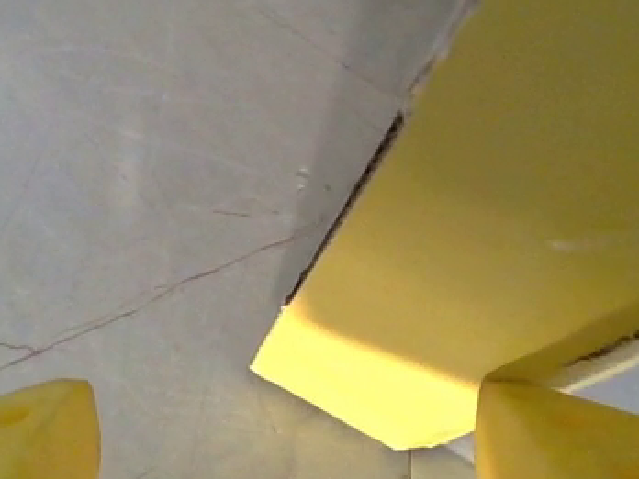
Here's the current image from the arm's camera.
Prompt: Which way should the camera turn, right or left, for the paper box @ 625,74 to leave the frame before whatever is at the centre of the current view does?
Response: left

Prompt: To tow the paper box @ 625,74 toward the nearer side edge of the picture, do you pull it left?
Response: no

